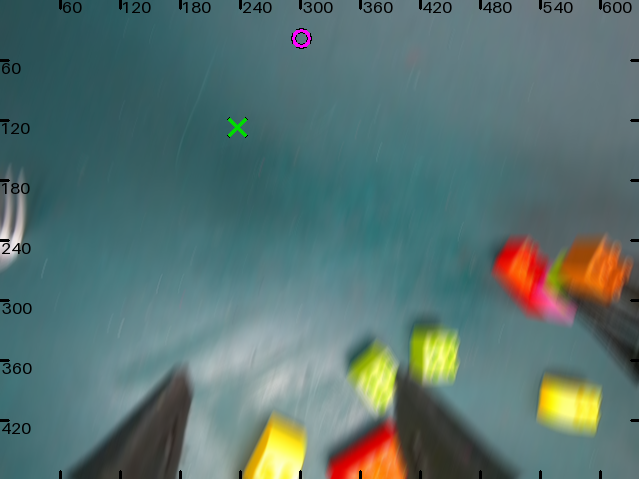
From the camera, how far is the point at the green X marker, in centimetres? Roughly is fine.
approximately 22 cm
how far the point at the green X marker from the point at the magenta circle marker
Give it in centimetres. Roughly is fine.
approximately 9 cm
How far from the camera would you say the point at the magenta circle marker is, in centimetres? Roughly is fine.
approximately 24 cm
